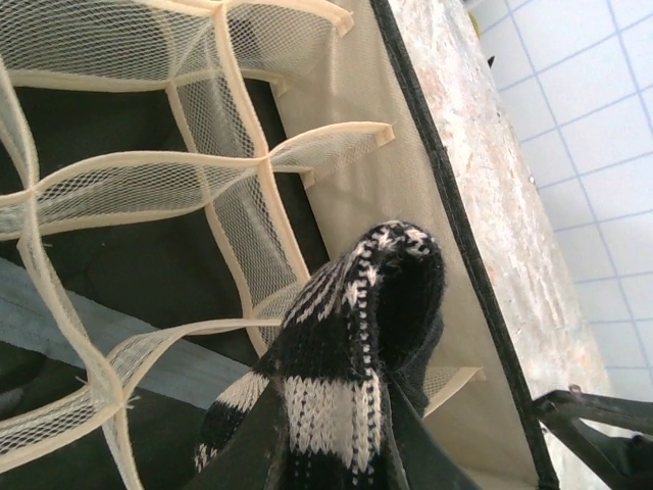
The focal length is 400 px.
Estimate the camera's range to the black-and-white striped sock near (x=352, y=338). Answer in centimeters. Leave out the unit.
6.1
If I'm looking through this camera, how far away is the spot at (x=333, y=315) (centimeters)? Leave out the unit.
6.6
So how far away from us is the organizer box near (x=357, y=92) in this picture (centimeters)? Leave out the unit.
21.3
